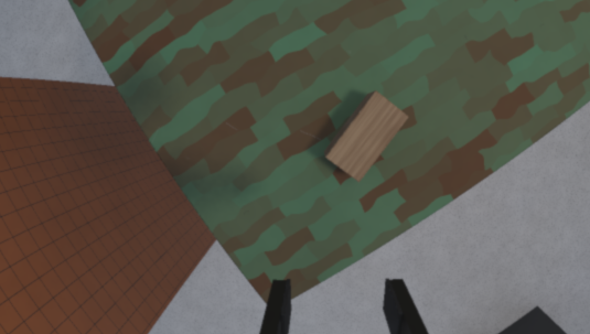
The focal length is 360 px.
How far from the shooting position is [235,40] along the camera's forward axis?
326 millimetres

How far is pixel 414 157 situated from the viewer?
1.093ft

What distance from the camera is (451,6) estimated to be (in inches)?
12.19

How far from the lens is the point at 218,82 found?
33.3cm

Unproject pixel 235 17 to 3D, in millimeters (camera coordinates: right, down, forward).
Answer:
(-58, -144, 323)

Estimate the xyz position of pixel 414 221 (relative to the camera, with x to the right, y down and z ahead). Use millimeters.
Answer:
(119, 53, 342)

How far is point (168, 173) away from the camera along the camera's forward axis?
3.671 ft

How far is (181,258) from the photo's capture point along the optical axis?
89.2cm

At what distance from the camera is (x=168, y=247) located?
86.7cm

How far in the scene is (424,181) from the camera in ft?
1.10

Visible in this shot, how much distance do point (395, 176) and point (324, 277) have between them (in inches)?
4.91

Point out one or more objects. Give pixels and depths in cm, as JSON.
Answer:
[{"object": "block", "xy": [365, 135], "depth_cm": 28.7}]
